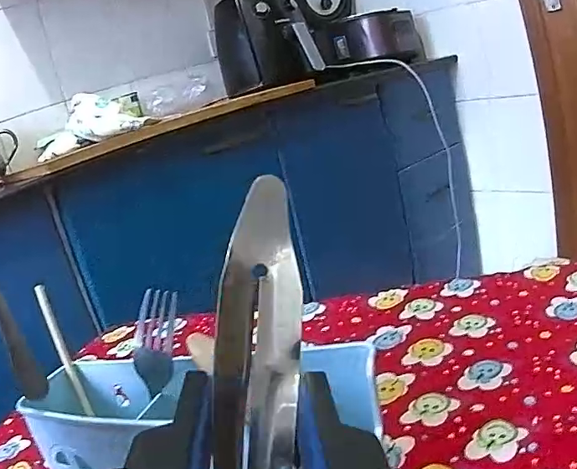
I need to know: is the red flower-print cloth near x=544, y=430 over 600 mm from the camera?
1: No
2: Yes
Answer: 1
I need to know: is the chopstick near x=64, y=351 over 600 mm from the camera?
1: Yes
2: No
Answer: 2
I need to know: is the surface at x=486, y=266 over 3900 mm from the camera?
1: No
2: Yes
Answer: 1
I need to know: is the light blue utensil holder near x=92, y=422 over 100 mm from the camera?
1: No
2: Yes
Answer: 2
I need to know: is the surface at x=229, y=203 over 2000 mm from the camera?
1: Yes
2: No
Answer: 2
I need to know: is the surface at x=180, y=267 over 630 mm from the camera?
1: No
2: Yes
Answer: 2
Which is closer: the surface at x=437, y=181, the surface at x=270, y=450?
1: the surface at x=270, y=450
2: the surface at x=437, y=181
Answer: 1
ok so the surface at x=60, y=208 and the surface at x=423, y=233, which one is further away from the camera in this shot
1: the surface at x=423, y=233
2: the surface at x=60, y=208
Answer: 1
